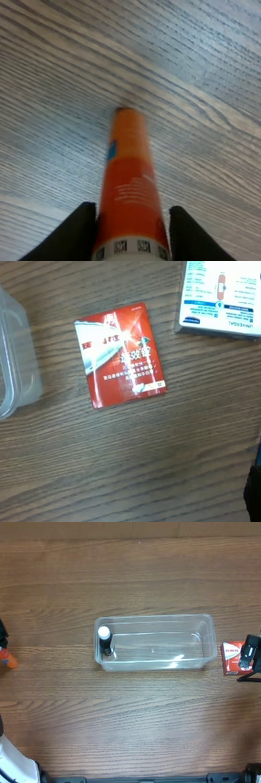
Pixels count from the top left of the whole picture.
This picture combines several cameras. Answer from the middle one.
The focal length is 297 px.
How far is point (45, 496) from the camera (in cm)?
31.0
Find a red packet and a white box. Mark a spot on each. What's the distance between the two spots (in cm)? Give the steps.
Red packet: pixel (119, 354), depth ≈ 27.6 cm
White box: pixel (229, 274), depth ≈ 26.2 cm
Offset in the image plane ≈ 12.0 cm
Depth offset = 27.6 − 26.2 = 1.4 cm
Total distance = √(offset in the image plane² + depth offset²) = √(12.0² + 1.4²) = 12.1 cm
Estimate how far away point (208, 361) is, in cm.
29.4
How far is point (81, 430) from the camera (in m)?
0.308
